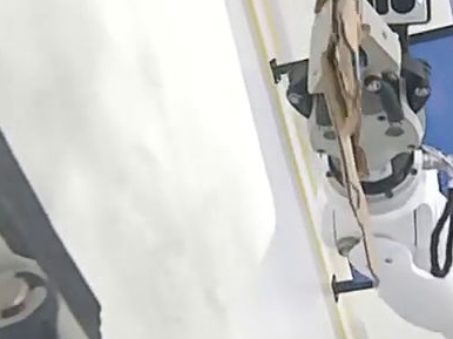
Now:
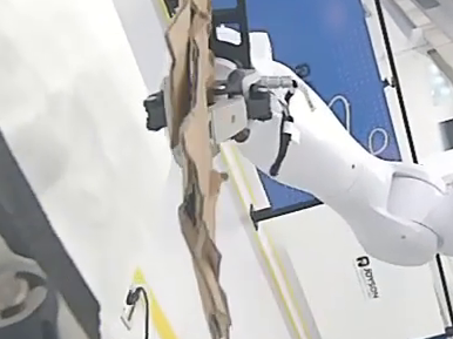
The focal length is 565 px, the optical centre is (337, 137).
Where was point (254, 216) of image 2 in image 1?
[335, 287]
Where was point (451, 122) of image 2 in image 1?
out of view
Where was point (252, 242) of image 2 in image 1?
[332, 316]
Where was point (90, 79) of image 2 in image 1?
[218, 135]
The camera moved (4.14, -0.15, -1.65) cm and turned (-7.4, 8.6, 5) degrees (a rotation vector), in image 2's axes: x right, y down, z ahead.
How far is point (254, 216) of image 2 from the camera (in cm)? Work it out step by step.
Match in image 1: (335, 287)
Lens distortion: small
Corrected for the turn = (335, 287) rotated by (7.4, -8.6, -5) degrees = (260, 215)
Parallax in x = 260 - 254 = 6 px, too small to triangulate
Depth by eye: about 370.4 cm
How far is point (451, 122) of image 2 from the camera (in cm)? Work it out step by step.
Match in image 1: out of view, so can't triangulate
Depth by eye: about 712.4 cm
